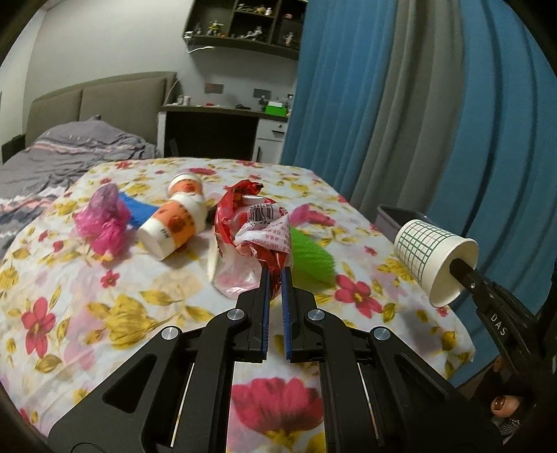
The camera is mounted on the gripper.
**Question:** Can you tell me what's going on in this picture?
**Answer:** Black robot grippers reach over a table with a floral cloth, one holding up a red and white wrapper and another by a ribbed cup, in a room with a bed and blue and grey curtains.

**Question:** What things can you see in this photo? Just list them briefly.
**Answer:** Floral tablecloth, crumpled wrappers, orange-and-white container, ribbed cup, robot grippers, bed, curtains, shelf

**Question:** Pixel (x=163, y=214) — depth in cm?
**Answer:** 24.9 cm

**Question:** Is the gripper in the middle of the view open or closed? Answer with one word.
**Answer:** Closed

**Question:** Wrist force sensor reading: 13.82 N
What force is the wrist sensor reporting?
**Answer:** 13.82 N

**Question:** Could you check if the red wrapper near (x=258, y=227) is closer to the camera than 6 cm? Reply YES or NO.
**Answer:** NO

